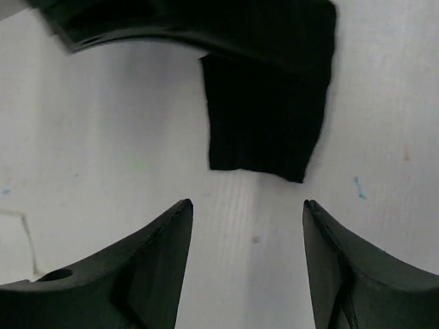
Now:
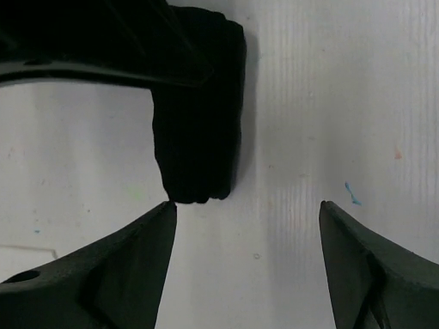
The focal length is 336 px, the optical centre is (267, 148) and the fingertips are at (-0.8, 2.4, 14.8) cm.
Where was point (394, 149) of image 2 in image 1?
[404, 152]
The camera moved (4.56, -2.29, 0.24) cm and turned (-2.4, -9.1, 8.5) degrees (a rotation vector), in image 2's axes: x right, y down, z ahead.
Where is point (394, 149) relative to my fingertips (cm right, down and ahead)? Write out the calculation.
In image 1: (404, 152)
Lens distortion: small
With the camera's turn undone = (404, 152) rotated by (2.4, 9.1, -8.5) degrees = (469, 111)
Parallax in x = 469 − 394 = 75 px
Pixels from centre = 469 − 267 = 202 px
Depth = (focal length × move right − pixels from centre × move ahead) ÷ parallax = (336 × 4.56 − 202 × 0.24) ÷ 75 = (1532.16 − 48.48) ÷ 75 = 1483.68 ÷ 75 = 19.8 cm
Right of the camera = (x − centre x) × depth ÷ focal length = (394 − 267) × 19.8 ÷ 336 = 7.5 cm
Down from the camera = (y − centre y) × depth ÷ focal length = (149 − 148) × 19.8 ÷ 336 = 0.1 cm
From the fingertips = (right, down, depth) − fingertips = (7.5, 0.1, 19.8) − (-0.8, 2.4, 14.8) = (8.3, -2.3, 5.0) cm
Between the fingers? no
